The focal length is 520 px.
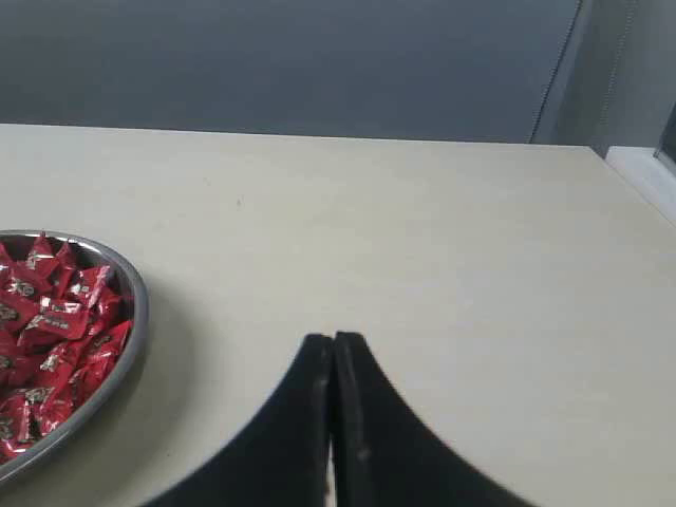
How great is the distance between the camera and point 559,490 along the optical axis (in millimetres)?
291

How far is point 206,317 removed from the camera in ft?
1.28

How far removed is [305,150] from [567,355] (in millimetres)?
388

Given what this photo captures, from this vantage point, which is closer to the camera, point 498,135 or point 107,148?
point 107,148

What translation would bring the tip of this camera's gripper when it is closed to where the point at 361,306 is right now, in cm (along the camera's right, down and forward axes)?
(2.0, 2.8, 29.0)

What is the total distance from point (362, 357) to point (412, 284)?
339 mm

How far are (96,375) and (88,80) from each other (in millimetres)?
730

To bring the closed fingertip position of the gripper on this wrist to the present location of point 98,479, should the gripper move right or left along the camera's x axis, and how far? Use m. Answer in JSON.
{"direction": "left", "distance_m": 0.128}

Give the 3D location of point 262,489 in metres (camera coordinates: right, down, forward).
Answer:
(-0.009, 0.030, 0.061)

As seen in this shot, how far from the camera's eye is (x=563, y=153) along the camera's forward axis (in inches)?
26.68

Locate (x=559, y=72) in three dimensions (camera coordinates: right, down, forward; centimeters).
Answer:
(39.7, -28.2, 93.6)

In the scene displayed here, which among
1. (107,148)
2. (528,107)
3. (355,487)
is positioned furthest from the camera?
(528,107)

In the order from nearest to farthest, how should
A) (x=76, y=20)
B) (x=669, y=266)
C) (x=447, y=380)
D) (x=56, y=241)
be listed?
(x=447, y=380), (x=56, y=241), (x=669, y=266), (x=76, y=20)

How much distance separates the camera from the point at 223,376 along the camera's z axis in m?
0.34

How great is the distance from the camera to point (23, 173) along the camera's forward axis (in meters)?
0.56

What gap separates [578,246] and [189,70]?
0.69 m

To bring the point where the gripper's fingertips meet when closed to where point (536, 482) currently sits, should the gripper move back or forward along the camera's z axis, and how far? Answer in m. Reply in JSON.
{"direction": "forward", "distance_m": 0.175}

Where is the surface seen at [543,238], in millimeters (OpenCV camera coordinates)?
(200, 7, 506)

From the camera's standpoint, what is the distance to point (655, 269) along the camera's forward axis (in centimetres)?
47.1

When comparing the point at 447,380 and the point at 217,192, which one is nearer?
the point at 447,380

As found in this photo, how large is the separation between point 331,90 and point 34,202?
0.55 m

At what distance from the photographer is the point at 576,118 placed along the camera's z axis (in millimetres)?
933

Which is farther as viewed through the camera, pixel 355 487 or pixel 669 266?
pixel 669 266

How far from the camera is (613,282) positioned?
0.45 metres

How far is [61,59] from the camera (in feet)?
2.88

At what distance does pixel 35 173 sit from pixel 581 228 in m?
0.57

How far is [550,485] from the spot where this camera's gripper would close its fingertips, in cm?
23.9
